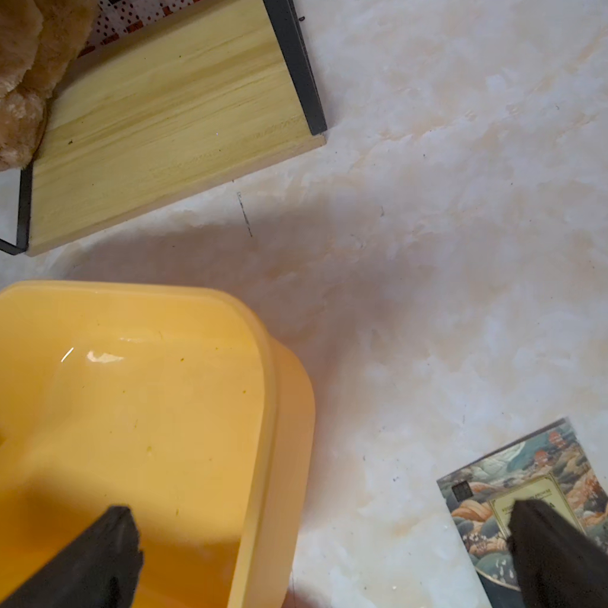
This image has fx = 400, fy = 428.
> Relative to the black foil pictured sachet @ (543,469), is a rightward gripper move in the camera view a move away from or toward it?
Toward.
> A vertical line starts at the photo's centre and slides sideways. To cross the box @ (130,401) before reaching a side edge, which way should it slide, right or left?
Left.
